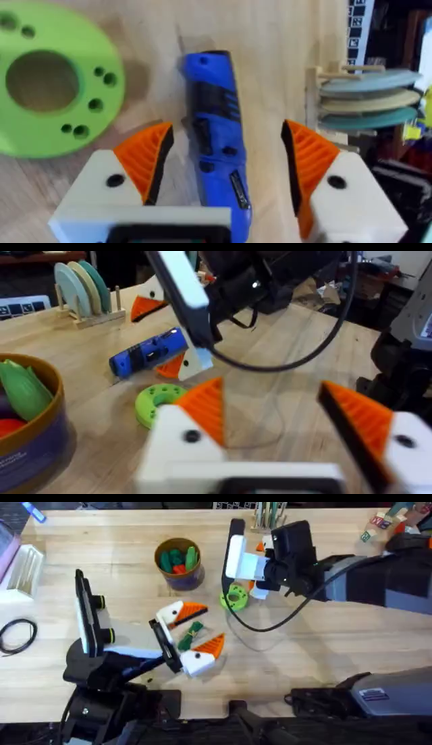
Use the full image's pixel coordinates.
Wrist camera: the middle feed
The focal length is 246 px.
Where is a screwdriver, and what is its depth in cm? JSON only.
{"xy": [149, 352], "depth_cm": 44.3}
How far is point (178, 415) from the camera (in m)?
0.13
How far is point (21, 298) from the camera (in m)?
1.26
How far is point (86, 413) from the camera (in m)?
0.35
